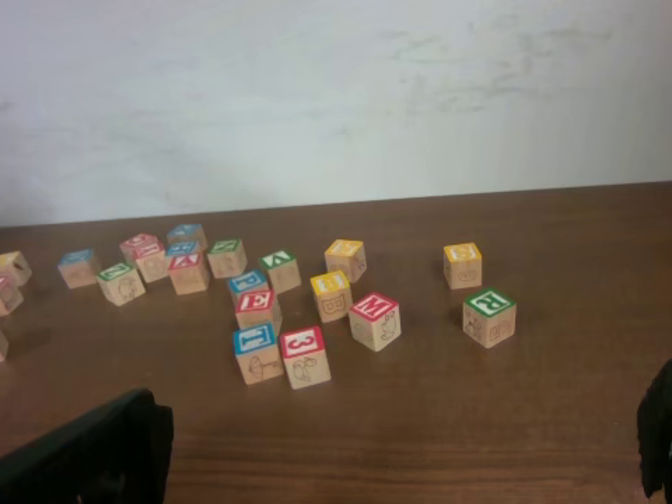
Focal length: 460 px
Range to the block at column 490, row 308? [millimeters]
346
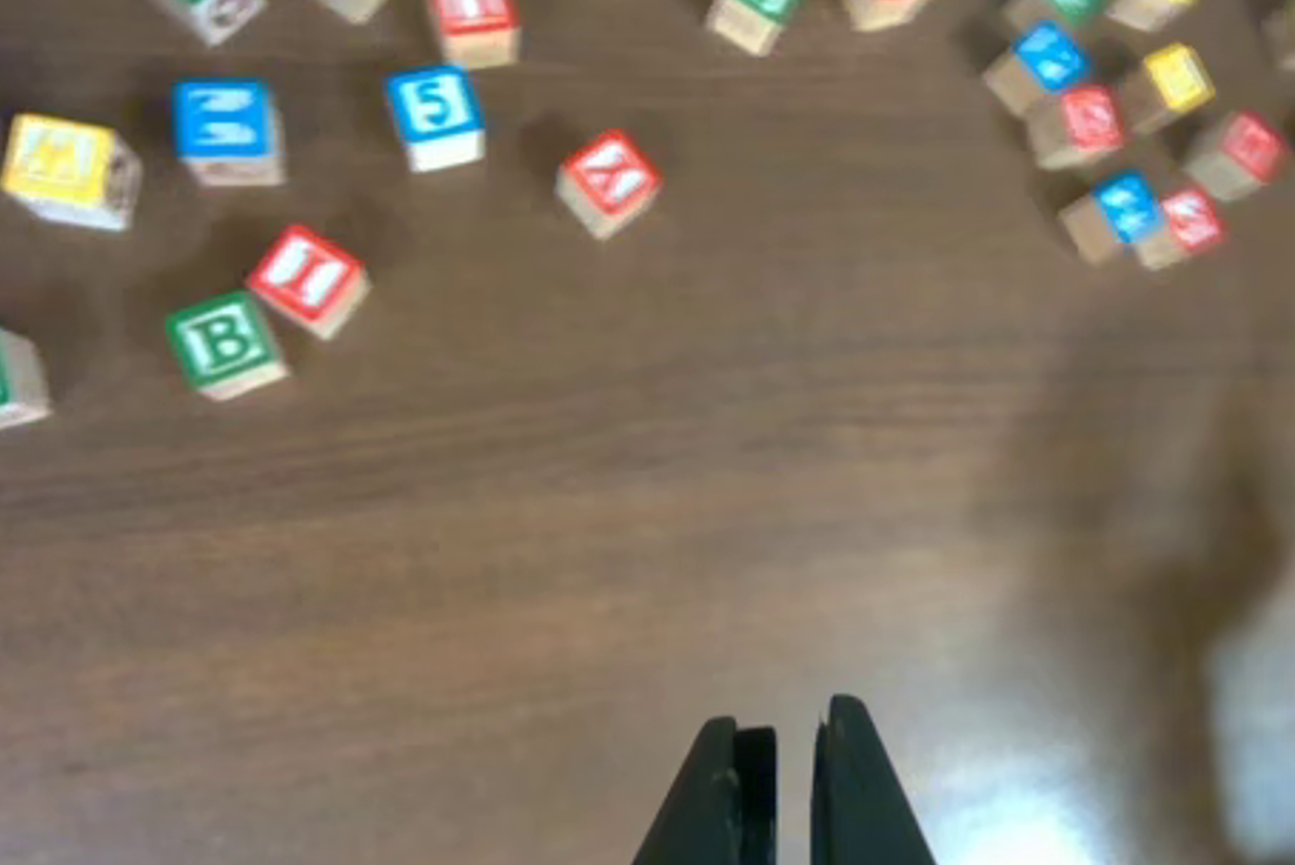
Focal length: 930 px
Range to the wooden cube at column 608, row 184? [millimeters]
399
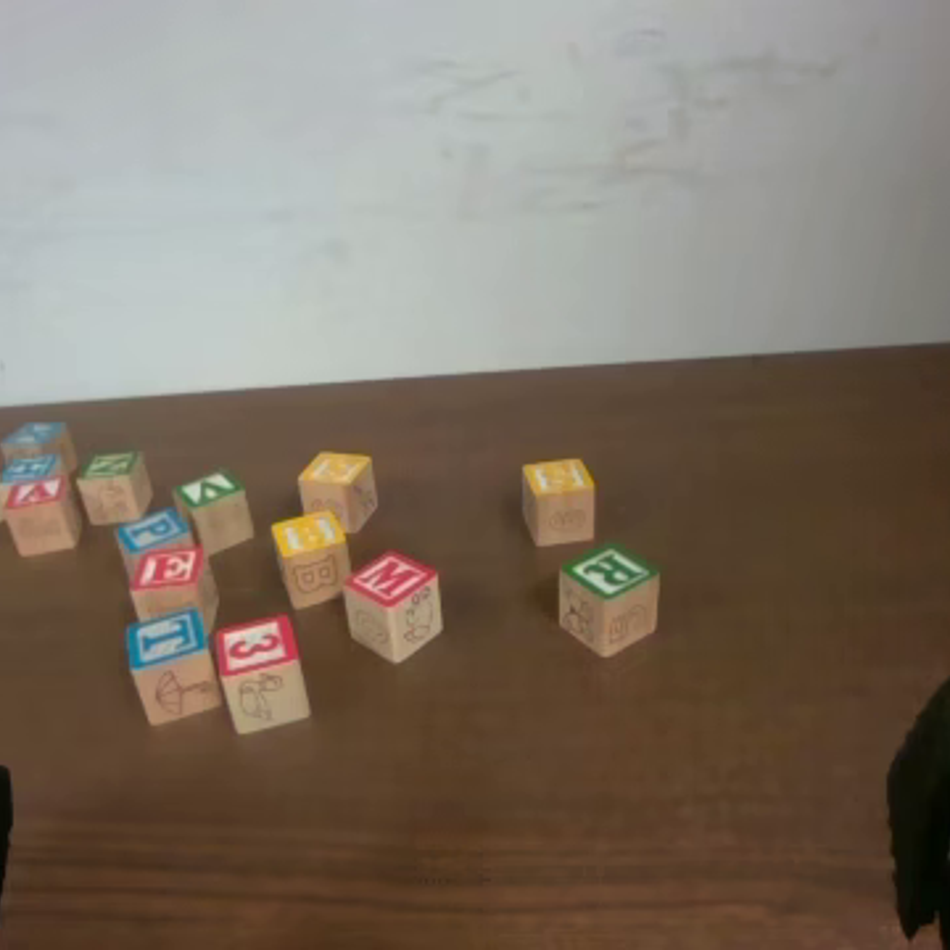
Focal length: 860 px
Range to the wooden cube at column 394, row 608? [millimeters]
351
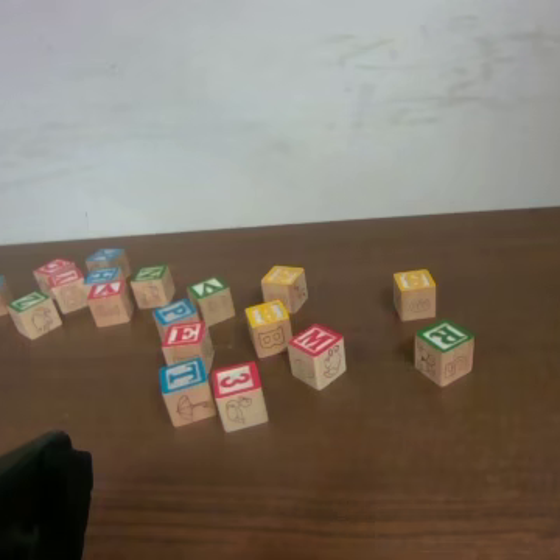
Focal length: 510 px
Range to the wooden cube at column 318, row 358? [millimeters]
352
